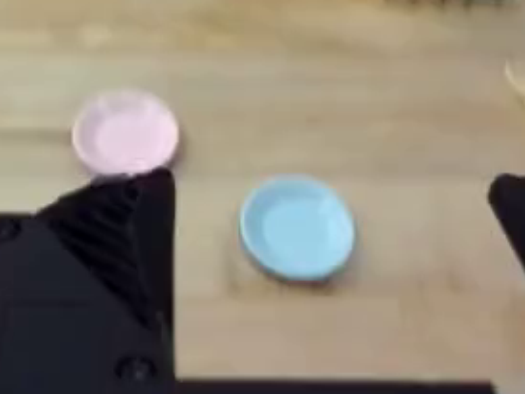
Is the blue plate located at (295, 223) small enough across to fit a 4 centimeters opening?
no

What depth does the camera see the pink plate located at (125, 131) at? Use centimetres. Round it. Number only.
53

